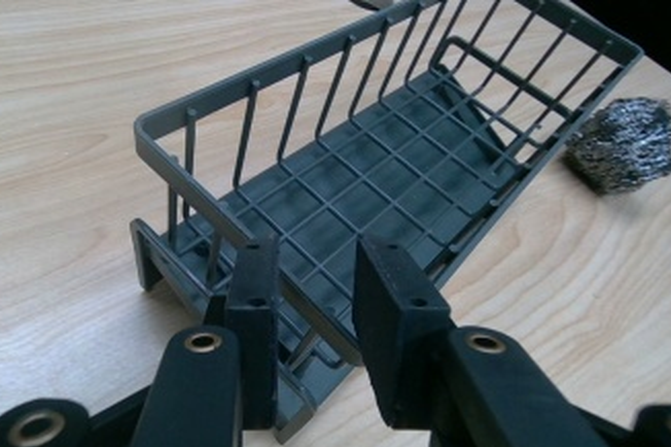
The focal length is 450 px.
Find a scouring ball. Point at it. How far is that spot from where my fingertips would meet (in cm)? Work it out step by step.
Where the fingertips would meet: pixel (312, 277), depth ≈ 11.4 cm
Scouring ball: pixel (620, 157), depth ≈ 28.6 cm
Forward = object depth - fingertip depth = 28.6 - 11.4 = 17.2 cm
Right of the fingertips ≈ 21.4 cm
Down from the fingertips ≈ -6.6 cm
Total distance = sqrt(forward^2 + right^2 + down^2) = sqrt(17.2^2 + 21.4^2 + (-6.6)^2) = 28.2 cm
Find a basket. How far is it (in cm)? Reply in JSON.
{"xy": [387, 132], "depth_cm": 27.2}
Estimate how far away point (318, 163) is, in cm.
24.2
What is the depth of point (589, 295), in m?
0.260
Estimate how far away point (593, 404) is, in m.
0.223
